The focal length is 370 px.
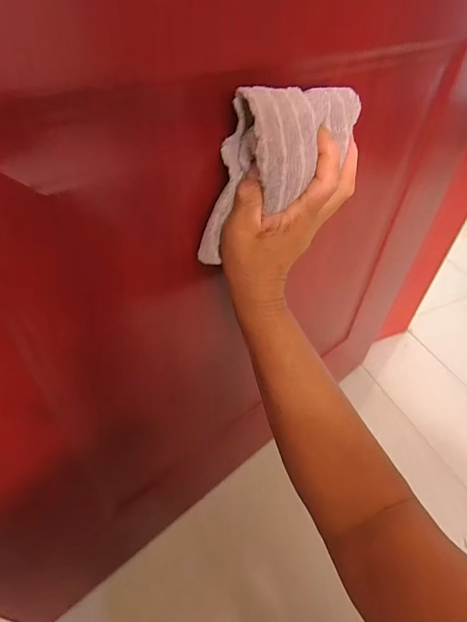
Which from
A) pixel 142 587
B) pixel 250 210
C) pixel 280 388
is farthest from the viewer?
pixel 142 587

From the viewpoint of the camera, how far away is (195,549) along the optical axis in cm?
68.0

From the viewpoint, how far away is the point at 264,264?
287 millimetres

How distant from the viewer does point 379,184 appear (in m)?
0.47

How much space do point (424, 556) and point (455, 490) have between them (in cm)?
61.5

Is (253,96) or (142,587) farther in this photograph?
(142,587)

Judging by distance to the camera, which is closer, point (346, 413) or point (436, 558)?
point (436, 558)

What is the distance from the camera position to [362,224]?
1.650 ft

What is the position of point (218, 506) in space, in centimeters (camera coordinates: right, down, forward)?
(-2.8, 37.8, 71.3)

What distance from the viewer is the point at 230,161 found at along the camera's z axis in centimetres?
26.0

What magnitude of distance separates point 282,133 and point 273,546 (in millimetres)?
725

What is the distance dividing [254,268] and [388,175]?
0.30 metres

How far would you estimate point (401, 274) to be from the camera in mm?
782

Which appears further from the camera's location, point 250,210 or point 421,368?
point 421,368

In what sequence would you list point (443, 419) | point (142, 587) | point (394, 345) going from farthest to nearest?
1. point (394, 345)
2. point (443, 419)
3. point (142, 587)

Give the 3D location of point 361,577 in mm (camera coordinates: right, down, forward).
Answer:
(95, 197, 272)

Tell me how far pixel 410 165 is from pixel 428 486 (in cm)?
62.9

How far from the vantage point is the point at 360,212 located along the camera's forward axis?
19.14 inches

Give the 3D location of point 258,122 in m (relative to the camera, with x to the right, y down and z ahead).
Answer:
(0.016, -0.118, 0.230)

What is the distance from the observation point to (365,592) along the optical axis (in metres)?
0.27

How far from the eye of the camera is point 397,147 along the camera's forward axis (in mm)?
450

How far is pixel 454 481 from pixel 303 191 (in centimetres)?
76.4

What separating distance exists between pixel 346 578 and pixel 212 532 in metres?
0.48
